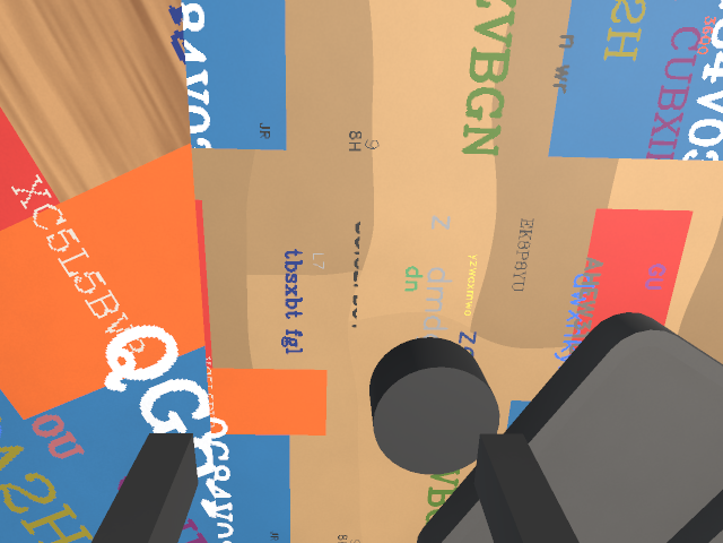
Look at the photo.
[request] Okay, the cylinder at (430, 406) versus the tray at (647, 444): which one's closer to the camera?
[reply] the cylinder
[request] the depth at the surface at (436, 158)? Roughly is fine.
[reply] 16cm
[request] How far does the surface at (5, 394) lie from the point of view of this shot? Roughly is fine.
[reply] 18cm
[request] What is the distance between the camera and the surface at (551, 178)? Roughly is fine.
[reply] 16cm
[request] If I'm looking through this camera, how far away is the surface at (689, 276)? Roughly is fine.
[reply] 18cm
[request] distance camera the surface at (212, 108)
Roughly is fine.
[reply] 15cm
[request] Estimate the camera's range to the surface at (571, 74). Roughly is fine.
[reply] 15cm
